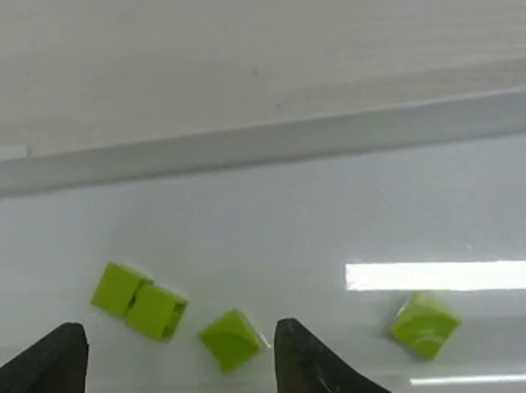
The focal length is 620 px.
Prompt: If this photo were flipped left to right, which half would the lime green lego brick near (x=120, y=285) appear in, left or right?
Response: right

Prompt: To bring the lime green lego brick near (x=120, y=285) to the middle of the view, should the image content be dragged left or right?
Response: right

